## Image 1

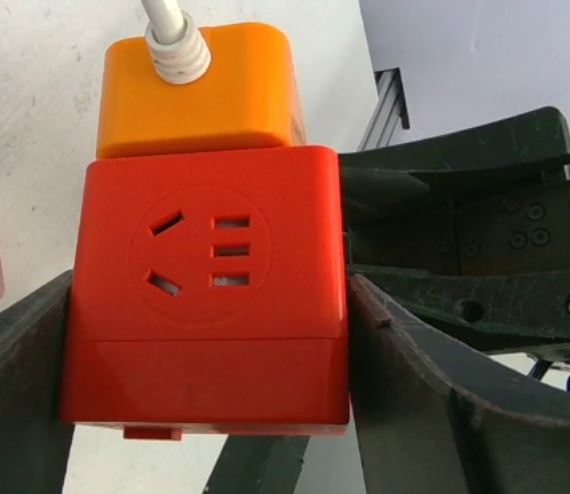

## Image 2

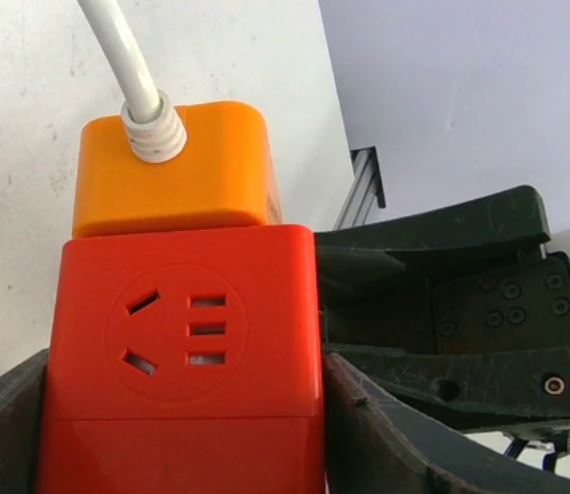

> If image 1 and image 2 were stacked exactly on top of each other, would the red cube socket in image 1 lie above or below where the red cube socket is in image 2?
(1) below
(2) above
(2) above
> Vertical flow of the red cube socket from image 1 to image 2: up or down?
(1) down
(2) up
(1) down
